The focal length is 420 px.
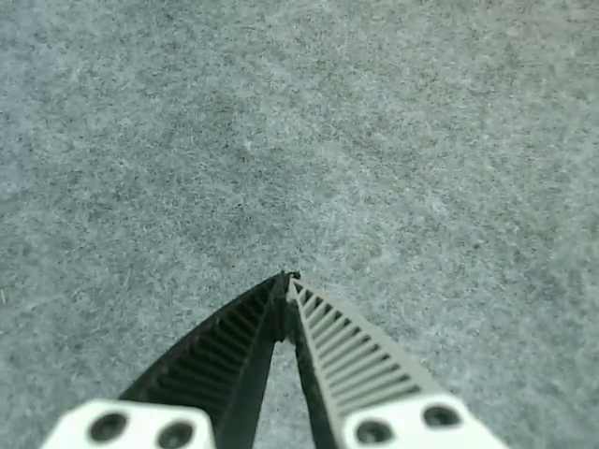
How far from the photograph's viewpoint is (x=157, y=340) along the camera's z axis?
17.1cm

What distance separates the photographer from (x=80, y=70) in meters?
0.200

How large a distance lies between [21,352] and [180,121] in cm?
11.6

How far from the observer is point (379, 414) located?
0.073 metres

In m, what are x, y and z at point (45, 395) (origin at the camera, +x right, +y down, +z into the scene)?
(-0.099, 0.067, 0.165)

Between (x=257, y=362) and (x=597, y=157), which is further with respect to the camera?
(x=597, y=157)

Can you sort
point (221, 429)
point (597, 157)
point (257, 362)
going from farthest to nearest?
point (597, 157) → point (257, 362) → point (221, 429)

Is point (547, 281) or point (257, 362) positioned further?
point (547, 281)

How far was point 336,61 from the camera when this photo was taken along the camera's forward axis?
0.202m

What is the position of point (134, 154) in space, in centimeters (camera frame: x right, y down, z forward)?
(-7.4, -3.1, 19.0)

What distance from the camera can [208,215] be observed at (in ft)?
0.602

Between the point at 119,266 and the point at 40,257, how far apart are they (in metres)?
0.033

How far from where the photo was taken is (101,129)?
193mm

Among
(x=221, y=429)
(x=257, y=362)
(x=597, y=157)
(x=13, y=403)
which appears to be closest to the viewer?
(x=221, y=429)

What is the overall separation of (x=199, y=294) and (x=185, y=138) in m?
0.070

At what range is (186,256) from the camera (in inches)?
7.05

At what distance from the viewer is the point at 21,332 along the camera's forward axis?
0.171m

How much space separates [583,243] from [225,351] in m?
0.165

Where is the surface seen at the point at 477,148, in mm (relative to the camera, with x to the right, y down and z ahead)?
(81, -34, 192)

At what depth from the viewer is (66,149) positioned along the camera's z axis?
190 mm

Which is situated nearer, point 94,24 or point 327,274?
point 327,274

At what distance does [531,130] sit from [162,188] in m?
0.169

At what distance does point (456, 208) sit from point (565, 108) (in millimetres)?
74
